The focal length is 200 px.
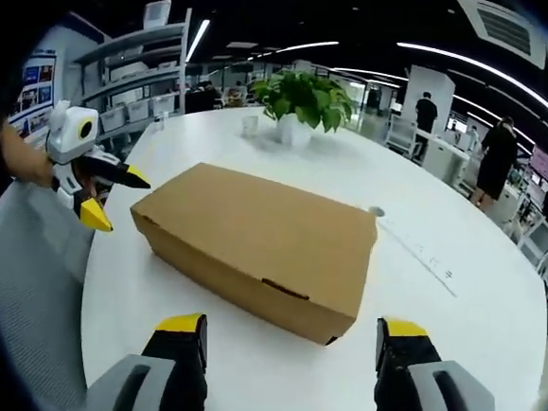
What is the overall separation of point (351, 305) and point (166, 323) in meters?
0.130

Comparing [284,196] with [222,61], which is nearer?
[284,196]

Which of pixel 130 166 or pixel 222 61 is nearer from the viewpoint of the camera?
pixel 130 166

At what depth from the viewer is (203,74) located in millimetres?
5034

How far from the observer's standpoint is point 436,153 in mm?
2083

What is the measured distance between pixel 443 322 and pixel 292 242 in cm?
27.1

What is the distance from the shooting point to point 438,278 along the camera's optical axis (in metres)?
0.250

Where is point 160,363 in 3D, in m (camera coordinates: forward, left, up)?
(0.052, 0.048, -0.061)

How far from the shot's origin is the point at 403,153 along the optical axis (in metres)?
2.597

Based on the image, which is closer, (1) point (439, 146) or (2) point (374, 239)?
(2) point (374, 239)

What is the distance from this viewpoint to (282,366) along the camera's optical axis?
6.30 inches

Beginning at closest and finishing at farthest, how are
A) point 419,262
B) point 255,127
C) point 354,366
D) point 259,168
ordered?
point 354,366
point 419,262
point 259,168
point 255,127

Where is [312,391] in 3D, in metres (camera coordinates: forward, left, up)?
(0.134, -0.035, -0.186)

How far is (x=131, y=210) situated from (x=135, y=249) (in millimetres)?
91

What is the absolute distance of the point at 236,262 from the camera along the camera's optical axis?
16.5 cm

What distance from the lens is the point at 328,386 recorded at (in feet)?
0.449

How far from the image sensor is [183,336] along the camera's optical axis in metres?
0.075

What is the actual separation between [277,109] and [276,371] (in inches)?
24.62

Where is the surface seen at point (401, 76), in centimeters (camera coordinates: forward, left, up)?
(395.0, -347.5, 382.0)

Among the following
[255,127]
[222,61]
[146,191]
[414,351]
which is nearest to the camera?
[414,351]

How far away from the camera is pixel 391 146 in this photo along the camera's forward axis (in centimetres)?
275.1

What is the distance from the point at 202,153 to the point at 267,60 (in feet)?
21.731

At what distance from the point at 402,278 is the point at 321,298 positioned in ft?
0.690
